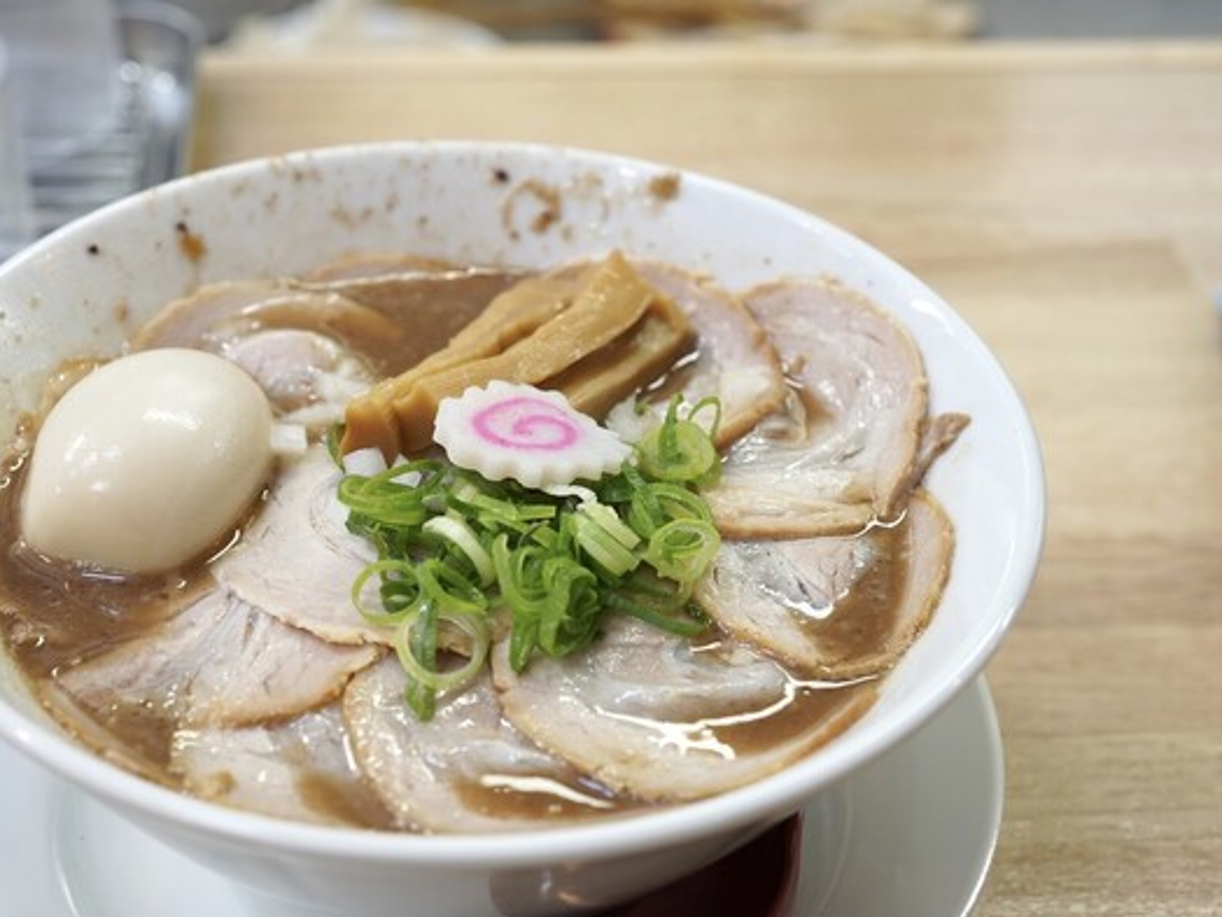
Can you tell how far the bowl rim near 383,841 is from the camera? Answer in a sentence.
The bowl rim near 383,841 lies at roughly 39.1 centimeters from the camera.
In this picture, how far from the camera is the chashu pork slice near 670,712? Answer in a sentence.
From where the picture was taken, the chashu pork slice near 670,712 is about 45.0 centimeters away.
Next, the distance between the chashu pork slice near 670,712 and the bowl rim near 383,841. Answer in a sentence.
The straight-line distance between the chashu pork slice near 670,712 and the bowl rim near 383,841 is 8.0 centimeters.
